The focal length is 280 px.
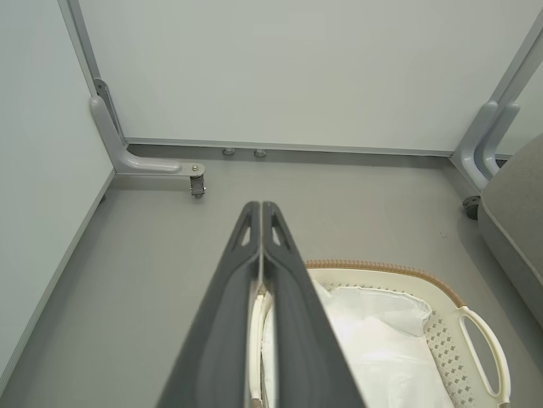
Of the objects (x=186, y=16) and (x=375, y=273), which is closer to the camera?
(x=375, y=273)

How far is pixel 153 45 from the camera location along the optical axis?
55.6 cm

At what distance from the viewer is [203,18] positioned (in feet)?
1.733

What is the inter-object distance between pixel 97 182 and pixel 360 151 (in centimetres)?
67.1

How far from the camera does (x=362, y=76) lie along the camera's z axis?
638 mm

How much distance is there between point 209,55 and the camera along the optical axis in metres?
0.579

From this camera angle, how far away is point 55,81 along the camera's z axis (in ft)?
1.323

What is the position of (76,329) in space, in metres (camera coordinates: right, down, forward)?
(-0.342, 0.221, 0.460)

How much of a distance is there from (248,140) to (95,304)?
514 millimetres

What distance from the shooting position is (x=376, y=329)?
0.467 meters

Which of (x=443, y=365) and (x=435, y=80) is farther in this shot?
(x=435, y=80)

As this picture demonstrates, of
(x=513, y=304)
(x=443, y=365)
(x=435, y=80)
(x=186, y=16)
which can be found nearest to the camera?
(x=443, y=365)

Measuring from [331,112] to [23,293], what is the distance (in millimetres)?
706

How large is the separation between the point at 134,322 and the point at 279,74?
23.19 inches

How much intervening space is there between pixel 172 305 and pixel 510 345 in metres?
0.628

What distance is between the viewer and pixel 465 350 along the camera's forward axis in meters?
0.382

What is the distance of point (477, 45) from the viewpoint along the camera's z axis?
604 millimetres

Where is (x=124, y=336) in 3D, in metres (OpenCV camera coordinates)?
(-0.253, 0.230, 0.462)

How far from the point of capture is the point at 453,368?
39.7 cm

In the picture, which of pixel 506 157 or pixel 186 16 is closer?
pixel 186 16

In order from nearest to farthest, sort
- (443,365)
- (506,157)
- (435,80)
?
(443,365) < (435,80) < (506,157)

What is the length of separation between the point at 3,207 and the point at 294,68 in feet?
1.911

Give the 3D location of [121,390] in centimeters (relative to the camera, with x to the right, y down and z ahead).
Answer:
(-23.0, 28.9, 41.0)
